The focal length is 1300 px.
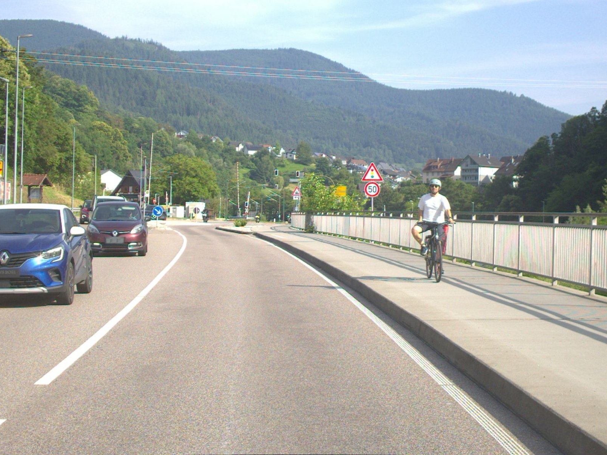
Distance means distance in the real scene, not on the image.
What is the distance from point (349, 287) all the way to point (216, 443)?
52.4 feet

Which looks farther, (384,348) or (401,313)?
(401,313)

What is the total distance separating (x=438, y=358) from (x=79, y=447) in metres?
5.50

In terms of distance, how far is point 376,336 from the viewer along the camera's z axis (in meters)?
15.3

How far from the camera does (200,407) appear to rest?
973 centimetres

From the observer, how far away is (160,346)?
46.0ft

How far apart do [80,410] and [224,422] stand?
3.92 feet

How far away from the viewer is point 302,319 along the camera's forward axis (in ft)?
58.0

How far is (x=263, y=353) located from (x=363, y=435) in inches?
190

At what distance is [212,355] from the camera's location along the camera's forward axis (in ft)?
43.4

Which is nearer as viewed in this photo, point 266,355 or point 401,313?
point 266,355

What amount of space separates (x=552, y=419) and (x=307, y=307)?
36.7 ft

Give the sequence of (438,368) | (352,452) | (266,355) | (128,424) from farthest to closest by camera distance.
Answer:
(266,355) > (438,368) > (128,424) > (352,452)

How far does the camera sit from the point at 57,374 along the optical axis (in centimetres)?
1162

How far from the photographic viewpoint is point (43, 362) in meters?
12.5

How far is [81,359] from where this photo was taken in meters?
12.7

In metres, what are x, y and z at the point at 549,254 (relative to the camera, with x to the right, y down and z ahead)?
(4.26, 0.48, 22.61)

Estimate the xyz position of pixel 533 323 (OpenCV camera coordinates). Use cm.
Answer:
(258, 108, 1462)

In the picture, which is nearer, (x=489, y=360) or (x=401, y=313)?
(x=489, y=360)

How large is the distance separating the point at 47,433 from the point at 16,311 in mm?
10136

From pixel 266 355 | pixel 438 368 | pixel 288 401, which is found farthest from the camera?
pixel 266 355

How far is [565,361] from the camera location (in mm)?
11063

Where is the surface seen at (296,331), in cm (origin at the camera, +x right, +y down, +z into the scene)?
(-8, 126, 1577)
